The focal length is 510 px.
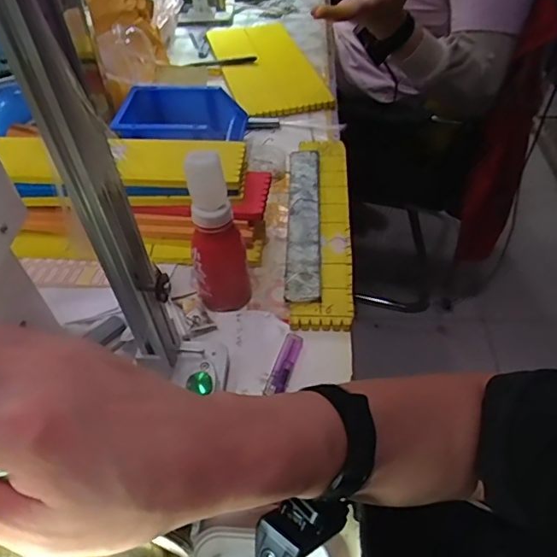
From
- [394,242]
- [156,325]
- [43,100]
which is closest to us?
[43,100]

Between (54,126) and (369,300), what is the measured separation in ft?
4.428

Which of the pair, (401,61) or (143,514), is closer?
(143,514)

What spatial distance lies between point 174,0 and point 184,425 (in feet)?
3.292

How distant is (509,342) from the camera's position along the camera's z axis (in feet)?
5.426

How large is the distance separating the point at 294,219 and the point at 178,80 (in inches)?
13.25

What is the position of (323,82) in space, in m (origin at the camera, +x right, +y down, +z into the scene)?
(0.078, -0.341, 0.879)

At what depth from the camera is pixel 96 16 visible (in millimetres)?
822

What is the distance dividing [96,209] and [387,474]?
0.261 metres

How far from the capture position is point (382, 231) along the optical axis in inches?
61.05

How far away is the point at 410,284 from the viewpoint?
1539 millimetres

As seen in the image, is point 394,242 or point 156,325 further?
point 394,242

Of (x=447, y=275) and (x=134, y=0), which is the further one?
(x=447, y=275)

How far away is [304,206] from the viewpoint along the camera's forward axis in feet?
2.161

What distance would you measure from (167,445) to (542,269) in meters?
1.606

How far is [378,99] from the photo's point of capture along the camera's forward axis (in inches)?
39.29

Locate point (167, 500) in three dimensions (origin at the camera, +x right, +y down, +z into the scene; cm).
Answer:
(-4.9, 9.7, 22.1)

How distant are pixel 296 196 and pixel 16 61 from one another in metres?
0.438

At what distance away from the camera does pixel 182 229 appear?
2.033 feet

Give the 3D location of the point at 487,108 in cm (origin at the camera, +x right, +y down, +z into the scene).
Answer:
(36.1, -29.5, 87.8)

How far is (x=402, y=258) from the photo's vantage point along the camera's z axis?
1.535 meters

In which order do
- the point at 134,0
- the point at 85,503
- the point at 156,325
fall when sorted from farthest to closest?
1. the point at 134,0
2. the point at 156,325
3. the point at 85,503

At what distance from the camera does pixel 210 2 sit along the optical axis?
108.9 cm
